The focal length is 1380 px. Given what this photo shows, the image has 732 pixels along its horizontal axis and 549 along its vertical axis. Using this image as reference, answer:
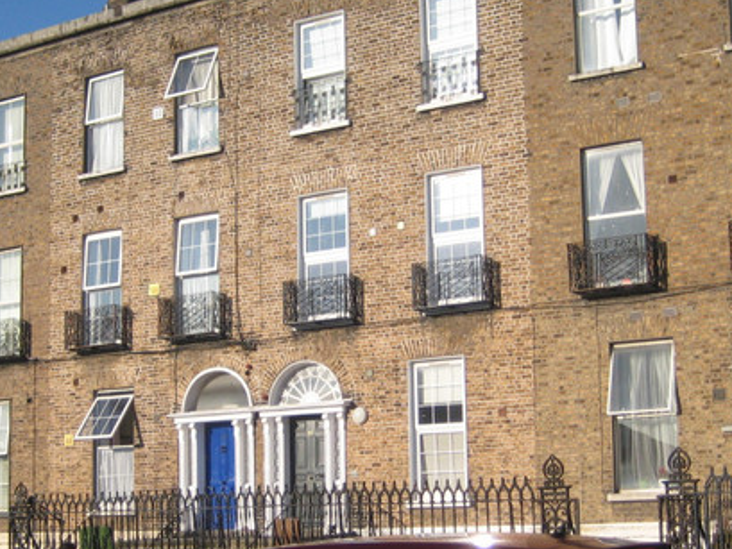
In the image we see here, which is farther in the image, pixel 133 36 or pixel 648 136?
pixel 133 36

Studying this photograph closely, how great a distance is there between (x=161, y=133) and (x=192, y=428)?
600 cm

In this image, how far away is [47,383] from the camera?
1116 inches

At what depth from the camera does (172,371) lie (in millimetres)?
26683

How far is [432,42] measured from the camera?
24.8 meters

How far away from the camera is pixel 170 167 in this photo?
27.4 m

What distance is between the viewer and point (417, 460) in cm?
2379

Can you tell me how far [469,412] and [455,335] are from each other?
134 centimetres

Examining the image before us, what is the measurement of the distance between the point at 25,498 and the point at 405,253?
8183 millimetres

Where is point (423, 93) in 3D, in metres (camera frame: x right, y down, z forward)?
(1.01, -3.20, 24.69)

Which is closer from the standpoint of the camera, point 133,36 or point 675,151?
point 675,151

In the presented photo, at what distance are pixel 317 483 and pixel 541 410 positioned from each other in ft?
15.3

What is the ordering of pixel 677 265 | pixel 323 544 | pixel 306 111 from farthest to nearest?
pixel 306 111 → pixel 677 265 → pixel 323 544

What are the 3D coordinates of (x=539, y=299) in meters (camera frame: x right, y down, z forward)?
(2.87, 0.42, 23.00)

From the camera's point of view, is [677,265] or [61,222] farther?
[61,222]

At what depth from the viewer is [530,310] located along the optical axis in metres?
23.0

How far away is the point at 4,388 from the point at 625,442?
13687mm

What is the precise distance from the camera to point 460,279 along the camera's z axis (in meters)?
23.7

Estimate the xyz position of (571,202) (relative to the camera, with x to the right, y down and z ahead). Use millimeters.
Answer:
(3387, -1174, 23000)

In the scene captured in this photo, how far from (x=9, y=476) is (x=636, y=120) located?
49.1ft

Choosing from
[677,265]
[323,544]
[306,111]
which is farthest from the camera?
[306,111]

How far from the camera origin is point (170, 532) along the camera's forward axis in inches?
927

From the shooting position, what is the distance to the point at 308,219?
84.2 feet
